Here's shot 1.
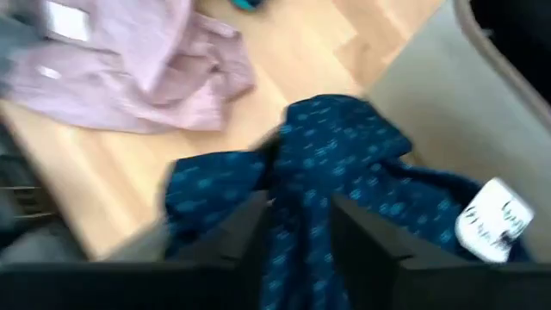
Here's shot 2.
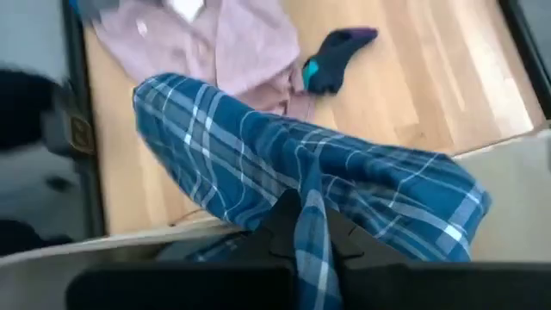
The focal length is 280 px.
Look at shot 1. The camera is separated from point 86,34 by 36.6 centimetres.
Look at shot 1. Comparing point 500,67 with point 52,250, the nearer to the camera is point 500,67.
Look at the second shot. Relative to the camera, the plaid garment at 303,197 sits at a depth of 9.2 centimetres.
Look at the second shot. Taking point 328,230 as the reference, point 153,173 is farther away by 28.8 centimetres.
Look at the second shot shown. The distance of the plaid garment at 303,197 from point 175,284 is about 6.2 centimetres.
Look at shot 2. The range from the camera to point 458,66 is 47.3 centimetres.
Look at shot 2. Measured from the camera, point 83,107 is 34.5 centimetres away.
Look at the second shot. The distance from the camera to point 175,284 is 3.4 centimetres.
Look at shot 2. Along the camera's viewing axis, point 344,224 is 7.3 centimetres out.
